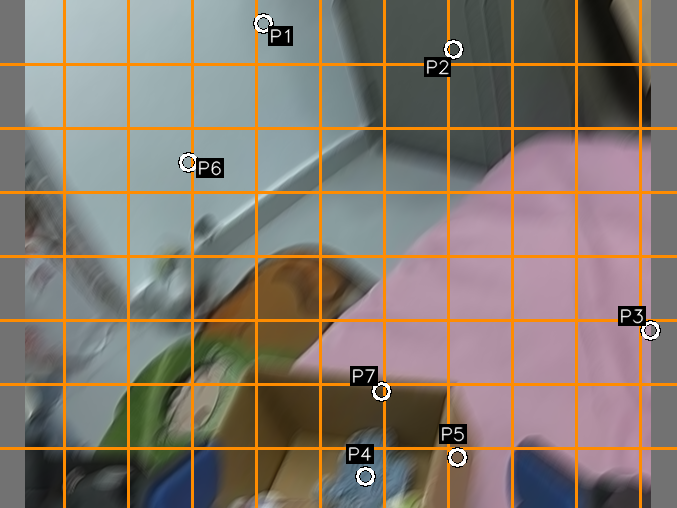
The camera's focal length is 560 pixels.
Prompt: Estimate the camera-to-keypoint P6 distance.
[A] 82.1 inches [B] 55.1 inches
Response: [B]

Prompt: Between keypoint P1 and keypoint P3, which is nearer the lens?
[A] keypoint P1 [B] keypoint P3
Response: [B]

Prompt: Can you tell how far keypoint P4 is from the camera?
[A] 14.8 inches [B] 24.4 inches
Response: [A]

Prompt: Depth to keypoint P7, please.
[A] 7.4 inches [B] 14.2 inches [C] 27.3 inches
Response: [B]

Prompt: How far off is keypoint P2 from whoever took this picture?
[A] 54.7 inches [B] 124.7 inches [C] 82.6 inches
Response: [A]

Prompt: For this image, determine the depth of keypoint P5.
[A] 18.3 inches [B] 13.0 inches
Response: [B]

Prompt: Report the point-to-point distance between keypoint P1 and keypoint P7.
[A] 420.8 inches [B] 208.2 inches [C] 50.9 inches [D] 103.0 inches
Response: [C]

